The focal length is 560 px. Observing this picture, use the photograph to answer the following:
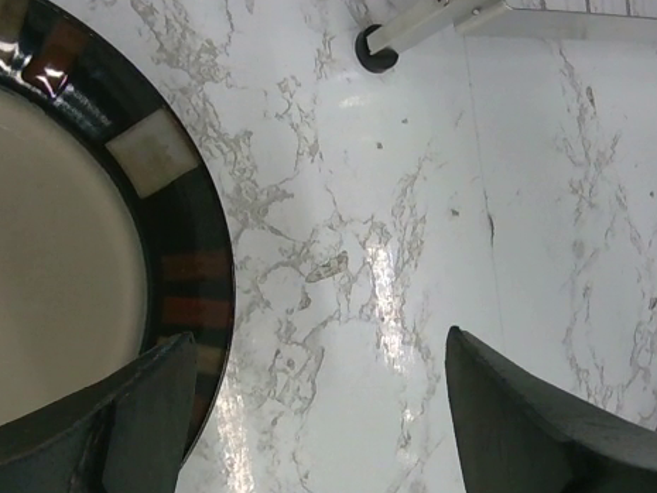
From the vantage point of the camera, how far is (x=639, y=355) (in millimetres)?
404

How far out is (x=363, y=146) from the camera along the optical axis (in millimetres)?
291

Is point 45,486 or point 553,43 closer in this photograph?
point 45,486

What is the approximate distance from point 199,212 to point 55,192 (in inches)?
2.10

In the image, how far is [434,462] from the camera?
0.998 feet

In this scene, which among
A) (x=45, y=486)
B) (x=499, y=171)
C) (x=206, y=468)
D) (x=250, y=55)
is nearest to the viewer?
(x=45, y=486)

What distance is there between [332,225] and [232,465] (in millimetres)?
124

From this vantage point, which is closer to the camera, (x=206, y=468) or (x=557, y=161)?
(x=206, y=468)

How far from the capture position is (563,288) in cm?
36.4

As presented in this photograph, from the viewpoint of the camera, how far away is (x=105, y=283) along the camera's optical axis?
21.4 centimetres

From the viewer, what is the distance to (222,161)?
252mm

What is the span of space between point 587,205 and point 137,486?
35.8cm

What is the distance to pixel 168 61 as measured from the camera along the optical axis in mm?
243

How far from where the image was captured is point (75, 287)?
0.686ft

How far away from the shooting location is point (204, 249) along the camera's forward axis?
0.222 metres

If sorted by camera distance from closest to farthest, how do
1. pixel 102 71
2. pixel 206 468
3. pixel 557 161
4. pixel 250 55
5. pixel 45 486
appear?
1. pixel 45 486
2. pixel 102 71
3. pixel 206 468
4. pixel 250 55
5. pixel 557 161

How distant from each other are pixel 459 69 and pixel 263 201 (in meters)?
0.149

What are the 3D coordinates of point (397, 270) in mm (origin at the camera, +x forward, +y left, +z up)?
(298, -37, -13)

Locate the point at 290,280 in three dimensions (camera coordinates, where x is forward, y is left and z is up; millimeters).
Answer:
(266, 18, -16)

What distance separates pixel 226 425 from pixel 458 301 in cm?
14.9

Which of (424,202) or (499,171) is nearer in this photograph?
(424,202)

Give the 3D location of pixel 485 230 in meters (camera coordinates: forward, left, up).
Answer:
(0.331, -0.093, 0.009)

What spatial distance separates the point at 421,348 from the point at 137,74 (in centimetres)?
19.6
